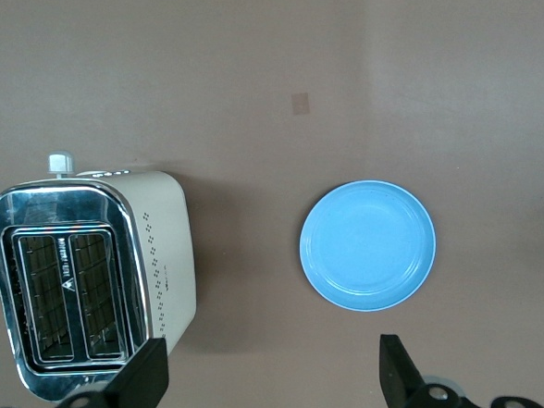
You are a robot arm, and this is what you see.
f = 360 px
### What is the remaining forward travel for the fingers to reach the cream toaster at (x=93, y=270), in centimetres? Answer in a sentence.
Ignoring sideways offset, the cream toaster at (x=93, y=270) is ahead of the fingertips along the approach axis by 21.7 cm.

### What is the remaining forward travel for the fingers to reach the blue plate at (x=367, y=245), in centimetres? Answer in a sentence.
Ignoring sideways offset, the blue plate at (x=367, y=245) is ahead of the fingertips along the approach axis by 37.4 cm.

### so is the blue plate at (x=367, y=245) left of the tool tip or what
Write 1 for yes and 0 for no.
0

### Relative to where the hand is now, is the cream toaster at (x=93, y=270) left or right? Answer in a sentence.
For alignment with the cream toaster at (x=93, y=270), the direction of travel is left.

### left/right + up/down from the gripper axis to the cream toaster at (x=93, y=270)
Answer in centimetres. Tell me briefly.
Shift 21.1 cm to the left and 2.4 cm down.

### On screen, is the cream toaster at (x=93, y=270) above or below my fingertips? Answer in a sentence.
The cream toaster at (x=93, y=270) appears above the fingertips in the image.

